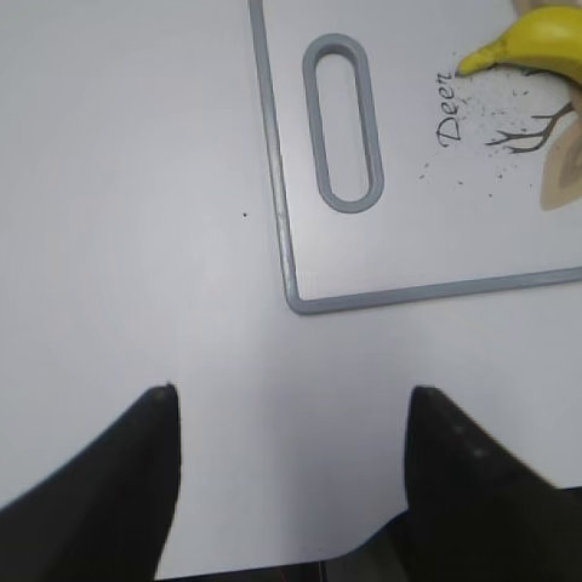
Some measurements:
* **TCP line-up move for the banana (centimetres):** 16.0 right, 7.6 up
* **tool tip to the banana along axis (centimetres):** 26.0
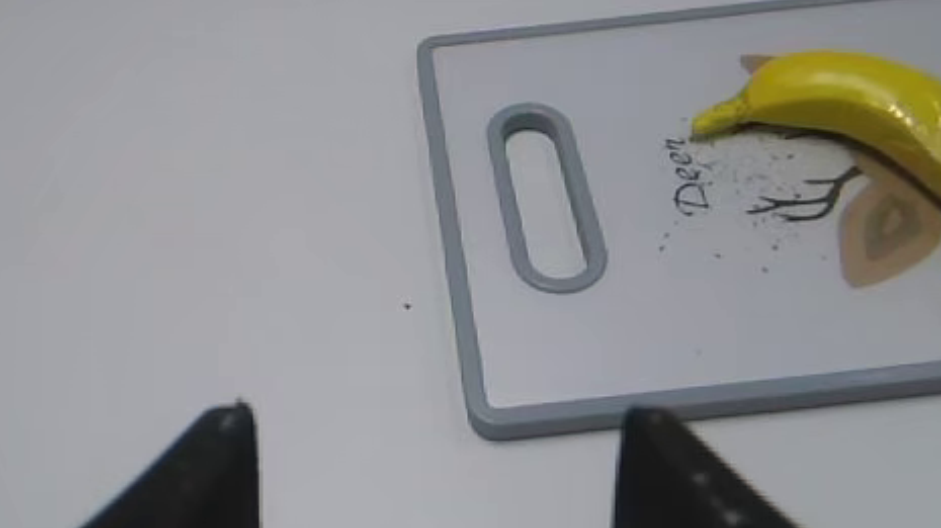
* **tool tip to the board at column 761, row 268 along axis (centimetres):** 27.6
